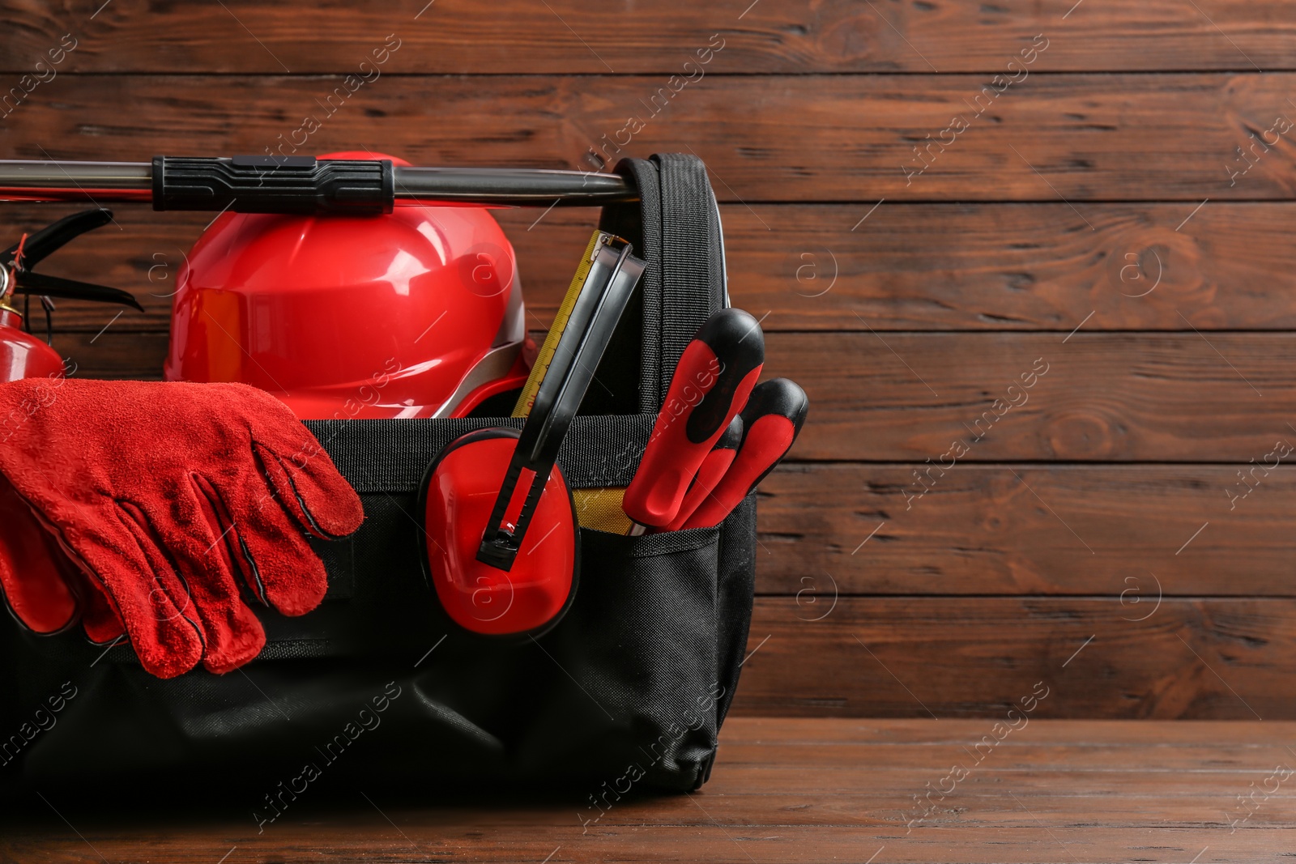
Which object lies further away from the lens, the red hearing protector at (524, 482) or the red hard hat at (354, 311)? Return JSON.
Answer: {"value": "red hard hat"}
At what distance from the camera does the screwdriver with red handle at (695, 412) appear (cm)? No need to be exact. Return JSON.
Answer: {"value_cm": 62}
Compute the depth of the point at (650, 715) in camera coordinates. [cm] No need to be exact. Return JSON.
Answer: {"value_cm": 68}
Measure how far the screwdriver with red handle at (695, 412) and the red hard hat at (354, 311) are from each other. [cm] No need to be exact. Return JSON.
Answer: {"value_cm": 24}
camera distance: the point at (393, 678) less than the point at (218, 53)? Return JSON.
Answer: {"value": true}
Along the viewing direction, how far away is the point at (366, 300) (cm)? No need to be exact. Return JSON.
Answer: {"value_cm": 73}
